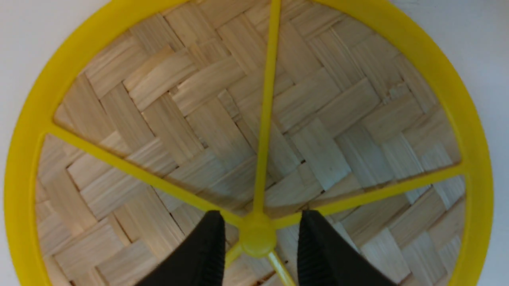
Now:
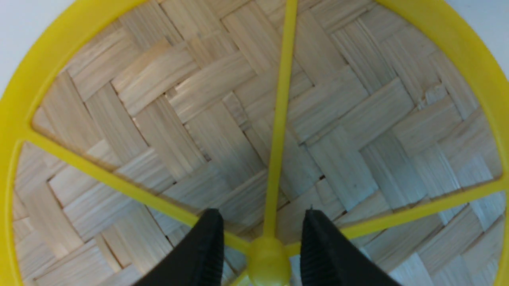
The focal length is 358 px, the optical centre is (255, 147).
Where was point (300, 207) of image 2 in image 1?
[284, 188]
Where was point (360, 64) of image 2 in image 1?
[333, 66]
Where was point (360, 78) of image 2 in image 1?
[334, 78]
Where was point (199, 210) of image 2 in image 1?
[198, 190]
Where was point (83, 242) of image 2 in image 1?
[97, 220]
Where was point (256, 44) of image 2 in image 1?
[245, 50]
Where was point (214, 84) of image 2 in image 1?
[210, 83]
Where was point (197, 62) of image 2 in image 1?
[196, 65]
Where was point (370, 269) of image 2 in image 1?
on the gripper
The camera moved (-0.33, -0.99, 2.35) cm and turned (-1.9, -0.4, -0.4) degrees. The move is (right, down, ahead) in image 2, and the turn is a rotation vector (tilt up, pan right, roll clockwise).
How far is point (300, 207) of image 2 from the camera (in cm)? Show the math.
In image 1: (284, 188)
Lens distortion: small
With the camera's turn undone = (284, 188) rotated by (1.9, 0.4, 0.4) degrees = (286, 176)
Disparity in y = 176 - 207 = -31 px
Pixels from centre = 176 - 147 = 29 px
Depth = (focal length * move down - pixels from centre * move ahead) / disparity = (358 * (-0.99) - 29 * 2.35) / (-31) = (-354.42 - 68.15) / (-31) = -422.57 / (-31) = 13.6 cm
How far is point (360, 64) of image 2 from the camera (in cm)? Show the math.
In image 1: (333, 66)
Lens distortion: small
With the camera's turn undone = (333, 66) rotated by (1.9, 0.4, 0.4) degrees = (337, 54)
Disparity in x = 337 - 360 = -23 px
Pixels from centre = 337 - 255 = 82 px
Depth = (focal length * move right - pixels from centre * move ahead) / disparity = (358 * (-0.33) - 82 * 2.35) / (-23) = (-118.14 - 192.7) / (-23) = -310.84 / (-23) = 13.5 cm
